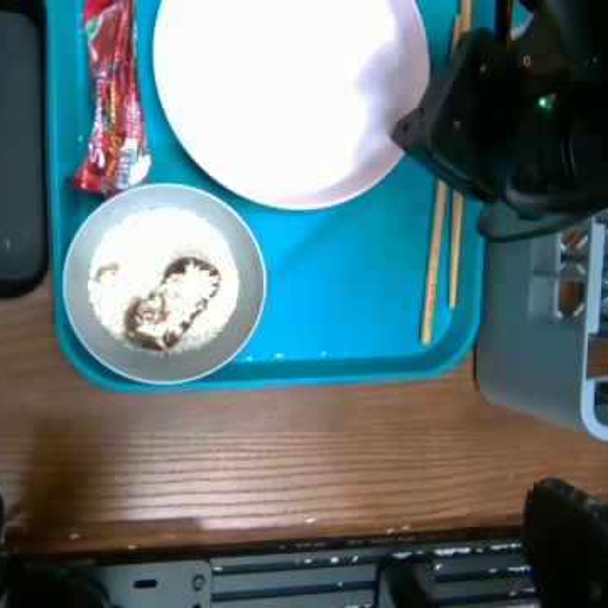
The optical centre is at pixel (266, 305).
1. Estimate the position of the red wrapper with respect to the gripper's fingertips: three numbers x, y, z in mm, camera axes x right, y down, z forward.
(-86, -115, 222)
